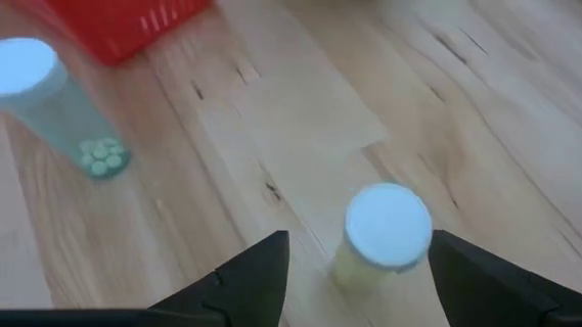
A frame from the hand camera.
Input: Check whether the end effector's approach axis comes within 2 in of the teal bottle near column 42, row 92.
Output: No.
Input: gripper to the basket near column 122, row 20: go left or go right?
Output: Easy: left.
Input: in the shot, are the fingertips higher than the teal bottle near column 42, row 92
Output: No.
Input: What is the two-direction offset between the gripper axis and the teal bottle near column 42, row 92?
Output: Go 10.9 cm to the left and 4.6 cm up.
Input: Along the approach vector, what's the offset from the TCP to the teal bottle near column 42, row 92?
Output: Roughly 2.1 cm ahead of the tips.
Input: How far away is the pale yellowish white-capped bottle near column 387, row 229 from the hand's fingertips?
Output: The gap is 1.7 cm.
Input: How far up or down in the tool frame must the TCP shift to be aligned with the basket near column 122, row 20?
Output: The TCP, moving up or down in the gripper's frame to center on the basket near column 122, row 20, needs to go 7.6 cm up.
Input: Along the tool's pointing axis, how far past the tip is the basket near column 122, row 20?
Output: 9.7 cm more.
